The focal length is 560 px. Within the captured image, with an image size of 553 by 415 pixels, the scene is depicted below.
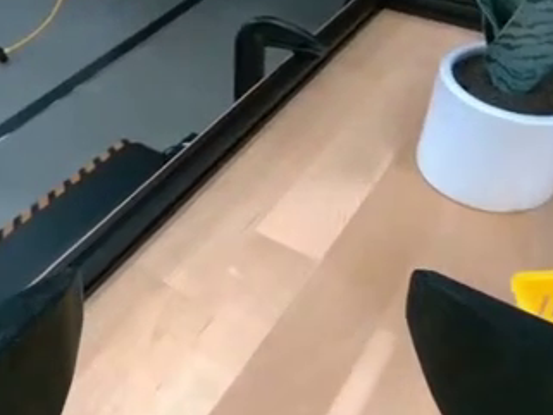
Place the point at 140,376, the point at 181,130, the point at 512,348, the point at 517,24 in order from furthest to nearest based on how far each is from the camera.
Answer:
the point at 181,130
the point at 517,24
the point at 140,376
the point at 512,348

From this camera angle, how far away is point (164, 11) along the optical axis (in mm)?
2492

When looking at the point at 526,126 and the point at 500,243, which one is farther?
the point at 500,243

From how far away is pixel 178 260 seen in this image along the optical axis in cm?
34.8

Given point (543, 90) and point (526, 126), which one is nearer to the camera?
point (526, 126)

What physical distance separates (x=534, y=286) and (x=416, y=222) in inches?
4.32

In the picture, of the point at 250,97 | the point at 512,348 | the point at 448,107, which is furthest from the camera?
the point at 250,97

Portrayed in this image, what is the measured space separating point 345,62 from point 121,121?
1496 millimetres

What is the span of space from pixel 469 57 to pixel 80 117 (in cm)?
170.9

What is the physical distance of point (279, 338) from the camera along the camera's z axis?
0.314 m

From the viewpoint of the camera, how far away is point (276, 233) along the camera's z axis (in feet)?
1.214

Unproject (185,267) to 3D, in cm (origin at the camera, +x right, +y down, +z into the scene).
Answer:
(-5.8, 3.7, 34.5)

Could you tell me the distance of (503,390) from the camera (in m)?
0.085

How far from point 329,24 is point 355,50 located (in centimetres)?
3.4

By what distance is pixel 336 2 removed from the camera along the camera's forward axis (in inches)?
101.52

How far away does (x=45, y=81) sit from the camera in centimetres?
204.8

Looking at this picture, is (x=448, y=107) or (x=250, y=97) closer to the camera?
(x=448, y=107)

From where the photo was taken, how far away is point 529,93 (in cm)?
37.0

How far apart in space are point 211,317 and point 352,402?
0.287 ft

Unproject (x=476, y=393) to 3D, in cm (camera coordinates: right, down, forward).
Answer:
(3.0, 2.8, 9.1)

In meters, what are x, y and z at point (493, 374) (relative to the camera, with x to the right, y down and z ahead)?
(0.031, 0.024, 0.086)

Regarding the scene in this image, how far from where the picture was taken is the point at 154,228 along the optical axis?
36.2cm

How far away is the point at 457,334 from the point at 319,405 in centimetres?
20.9
